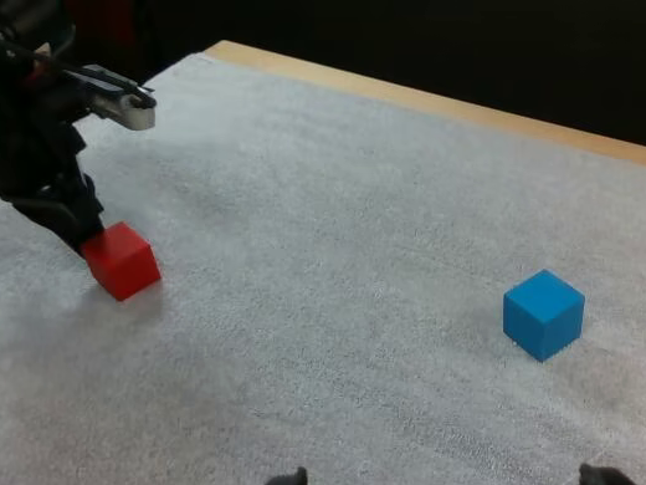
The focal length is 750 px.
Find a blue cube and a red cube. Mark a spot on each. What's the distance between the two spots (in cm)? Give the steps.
Blue cube: pixel (544, 307), depth ≈ 51.9 cm
Red cube: pixel (118, 255), depth ≈ 59.2 cm
Offset in the image plane ≈ 32.1 cm
Depth offset = 59.2 - 51.9 = 7.3 cm
Total distance = √(offset in the image plane² + depth offset²) = √(32.1² + 7.3²) = 32.9 cm
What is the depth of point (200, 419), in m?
0.52
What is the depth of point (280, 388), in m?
0.53
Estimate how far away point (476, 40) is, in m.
0.94
